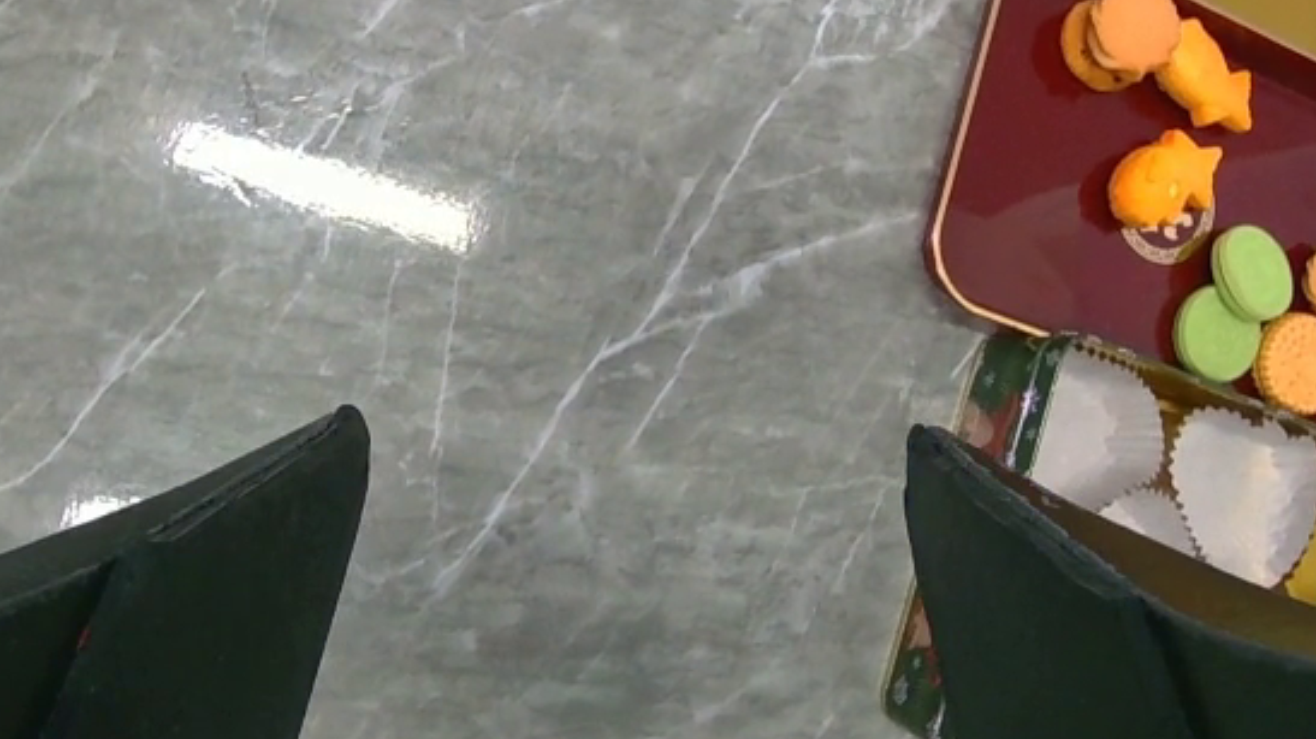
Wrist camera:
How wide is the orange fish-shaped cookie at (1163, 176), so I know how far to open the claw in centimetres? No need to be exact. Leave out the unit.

3

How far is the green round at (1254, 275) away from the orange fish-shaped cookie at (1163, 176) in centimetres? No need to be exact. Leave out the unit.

7

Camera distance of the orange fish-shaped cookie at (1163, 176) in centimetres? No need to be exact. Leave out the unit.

40

